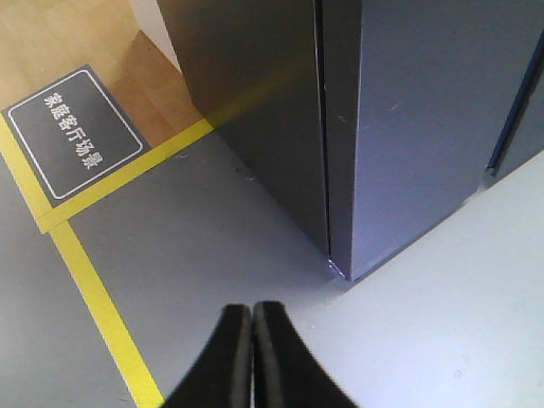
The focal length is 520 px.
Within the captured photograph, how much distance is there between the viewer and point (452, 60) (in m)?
0.693

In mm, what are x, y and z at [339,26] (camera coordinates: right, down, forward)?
(71, -189, 557)

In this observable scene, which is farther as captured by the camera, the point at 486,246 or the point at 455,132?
the point at 486,246

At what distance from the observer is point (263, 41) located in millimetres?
735

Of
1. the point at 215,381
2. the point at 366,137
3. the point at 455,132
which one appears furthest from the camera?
the point at 455,132

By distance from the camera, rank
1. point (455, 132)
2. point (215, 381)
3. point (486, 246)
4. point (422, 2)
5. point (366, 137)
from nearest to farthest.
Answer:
1. point (215, 381)
2. point (422, 2)
3. point (366, 137)
4. point (455, 132)
5. point (486, 246)

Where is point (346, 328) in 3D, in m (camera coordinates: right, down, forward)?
(0.155, 0.261, 1.094)

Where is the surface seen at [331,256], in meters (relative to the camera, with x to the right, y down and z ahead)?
(0.126, 0.113, 1.102)

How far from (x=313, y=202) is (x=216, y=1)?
1.316 feet

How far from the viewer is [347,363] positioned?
1.063 metres

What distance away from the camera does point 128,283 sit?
1196 millimetres

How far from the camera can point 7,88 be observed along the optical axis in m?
1.518

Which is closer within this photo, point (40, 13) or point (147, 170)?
point (147, 170)

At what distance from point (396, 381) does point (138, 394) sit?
1.726ft

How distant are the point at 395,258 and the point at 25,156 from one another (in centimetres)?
100.7

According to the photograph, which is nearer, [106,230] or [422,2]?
[422,2]

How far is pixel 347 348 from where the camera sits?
1.075 metres

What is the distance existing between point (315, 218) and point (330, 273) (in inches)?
6.79

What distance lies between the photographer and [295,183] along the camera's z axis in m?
1.007

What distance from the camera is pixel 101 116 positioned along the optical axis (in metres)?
1.429

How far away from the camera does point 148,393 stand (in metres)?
1.079

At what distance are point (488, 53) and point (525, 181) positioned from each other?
1.851 feet
